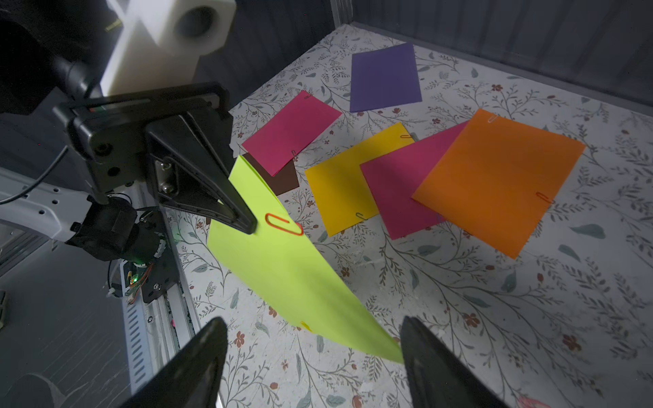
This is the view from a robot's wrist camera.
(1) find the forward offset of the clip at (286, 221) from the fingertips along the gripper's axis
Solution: 4.8 centimetres
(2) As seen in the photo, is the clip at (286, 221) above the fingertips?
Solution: yes
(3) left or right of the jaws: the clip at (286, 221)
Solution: left
